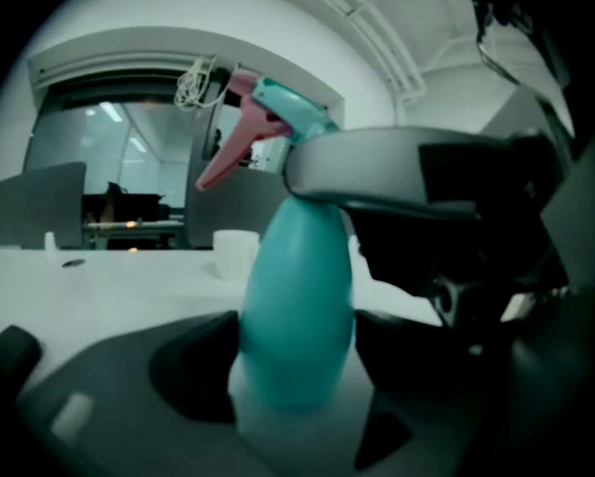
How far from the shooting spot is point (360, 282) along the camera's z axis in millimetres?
294

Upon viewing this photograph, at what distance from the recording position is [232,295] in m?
0.192

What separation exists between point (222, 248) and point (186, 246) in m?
0.629

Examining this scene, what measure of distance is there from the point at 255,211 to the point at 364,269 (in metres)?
0.359

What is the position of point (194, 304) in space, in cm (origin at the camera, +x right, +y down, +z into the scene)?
(-13.1, 8.4, 15.3)

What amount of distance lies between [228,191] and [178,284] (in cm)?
27.7

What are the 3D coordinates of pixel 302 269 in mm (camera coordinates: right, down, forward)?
(2, 15, 69)

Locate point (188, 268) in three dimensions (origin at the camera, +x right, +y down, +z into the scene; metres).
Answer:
(-0.219, 0.060, 0.251)

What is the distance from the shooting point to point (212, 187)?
35.2 centimetres

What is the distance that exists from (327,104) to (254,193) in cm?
102.6

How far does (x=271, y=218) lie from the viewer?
1.516ft

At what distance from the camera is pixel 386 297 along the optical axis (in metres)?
0.230

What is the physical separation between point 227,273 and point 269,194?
29.1cm

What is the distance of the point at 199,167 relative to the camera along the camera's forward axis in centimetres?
32.1

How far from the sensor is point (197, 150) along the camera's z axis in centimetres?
57.2

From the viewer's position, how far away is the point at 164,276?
0.199 metres

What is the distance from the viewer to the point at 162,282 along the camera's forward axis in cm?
18.1
